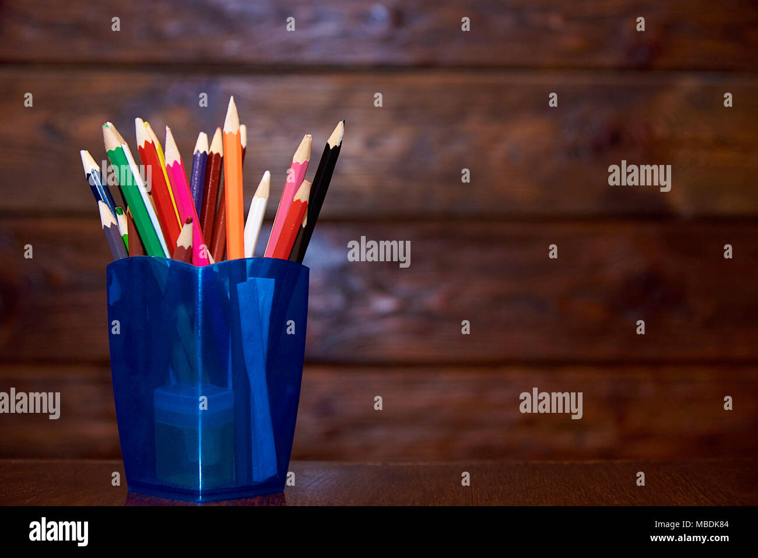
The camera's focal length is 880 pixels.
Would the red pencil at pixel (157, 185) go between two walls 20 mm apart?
yep

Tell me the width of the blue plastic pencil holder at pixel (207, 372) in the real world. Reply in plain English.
It's about 74 mm across.

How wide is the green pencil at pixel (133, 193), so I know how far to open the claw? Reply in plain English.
Somewhere near 7 mm.

